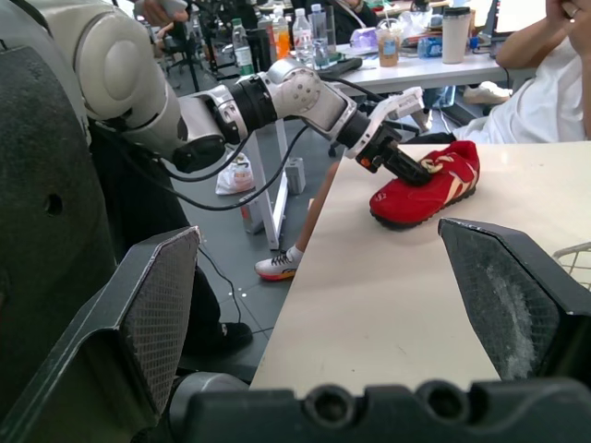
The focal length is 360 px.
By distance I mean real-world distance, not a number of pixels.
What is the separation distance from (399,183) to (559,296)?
40.2 centimetres

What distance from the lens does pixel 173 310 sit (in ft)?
0.27

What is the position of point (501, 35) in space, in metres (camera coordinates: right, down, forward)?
(0.746, -0.667, 1.287)

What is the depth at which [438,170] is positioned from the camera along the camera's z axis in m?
0.43

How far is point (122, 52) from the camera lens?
26.3cm

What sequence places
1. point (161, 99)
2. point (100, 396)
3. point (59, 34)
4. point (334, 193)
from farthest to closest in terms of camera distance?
point (334, 193) > point (161, 99) > point (59, 34) > point (100, 396)

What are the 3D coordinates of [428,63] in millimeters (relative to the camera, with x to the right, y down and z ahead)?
(454, -539, 1229)

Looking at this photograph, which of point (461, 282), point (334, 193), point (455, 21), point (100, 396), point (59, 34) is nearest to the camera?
point (100, 396)

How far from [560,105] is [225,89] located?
86.2cm

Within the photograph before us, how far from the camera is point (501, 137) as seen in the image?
0.94 metres

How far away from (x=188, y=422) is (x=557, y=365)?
61mm

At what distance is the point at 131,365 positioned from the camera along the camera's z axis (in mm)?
64

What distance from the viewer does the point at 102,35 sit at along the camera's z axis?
25.0 cm

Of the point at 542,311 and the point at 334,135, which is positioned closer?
the point at 542,311

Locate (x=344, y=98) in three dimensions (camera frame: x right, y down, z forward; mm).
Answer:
(59, -146, 433)

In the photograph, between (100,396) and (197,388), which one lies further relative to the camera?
(197,388)

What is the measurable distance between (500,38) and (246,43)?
3.006ft

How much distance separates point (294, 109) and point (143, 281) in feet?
1.25

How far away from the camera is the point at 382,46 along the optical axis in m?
1.24

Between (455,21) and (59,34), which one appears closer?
(59,34)

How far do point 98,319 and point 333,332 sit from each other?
28.3 centimetres

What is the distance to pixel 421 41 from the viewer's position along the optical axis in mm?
1290

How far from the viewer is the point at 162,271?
0.08 meters
